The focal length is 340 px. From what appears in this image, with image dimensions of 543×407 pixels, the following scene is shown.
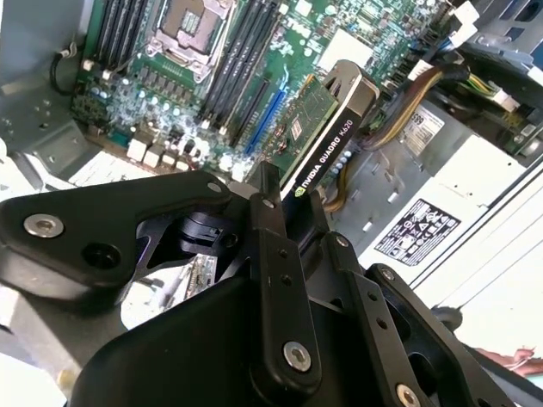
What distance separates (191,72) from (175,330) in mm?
358

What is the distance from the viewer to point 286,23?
1.144 ft

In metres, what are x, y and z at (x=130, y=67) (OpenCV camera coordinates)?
(-0.154, -0.149, 0.369)

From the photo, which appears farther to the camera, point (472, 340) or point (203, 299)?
point (472, 340)

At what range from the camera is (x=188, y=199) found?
0.097 m

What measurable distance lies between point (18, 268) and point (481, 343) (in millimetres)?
797

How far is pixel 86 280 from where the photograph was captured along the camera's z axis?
63mm

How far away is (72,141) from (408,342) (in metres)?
0.359

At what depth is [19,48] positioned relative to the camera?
255 mm

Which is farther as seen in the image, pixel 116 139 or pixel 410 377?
pixel 116 139

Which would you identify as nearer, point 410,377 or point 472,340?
point 410,377

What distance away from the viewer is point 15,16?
23.4 centimetres

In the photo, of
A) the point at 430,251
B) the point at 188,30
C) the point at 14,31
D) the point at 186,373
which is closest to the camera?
the point at 186,373

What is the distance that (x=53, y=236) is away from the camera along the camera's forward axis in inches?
2.61

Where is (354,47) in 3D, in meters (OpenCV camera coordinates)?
(0.087, -0.164, 0.357)

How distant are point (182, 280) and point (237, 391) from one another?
20.41 inches

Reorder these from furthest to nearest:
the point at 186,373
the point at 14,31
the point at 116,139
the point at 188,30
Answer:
the point at 116,139, the point at 188,30, the point at 14,31, the point at 186,373

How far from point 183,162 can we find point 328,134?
31.3cm

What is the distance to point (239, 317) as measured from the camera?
0.244ft

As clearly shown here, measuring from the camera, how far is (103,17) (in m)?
0.345

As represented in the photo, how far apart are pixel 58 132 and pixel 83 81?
0.281 feet

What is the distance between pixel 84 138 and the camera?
0.367 m

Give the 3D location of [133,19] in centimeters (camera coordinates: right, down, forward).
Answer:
(-14.1, -18.9, 34.5)
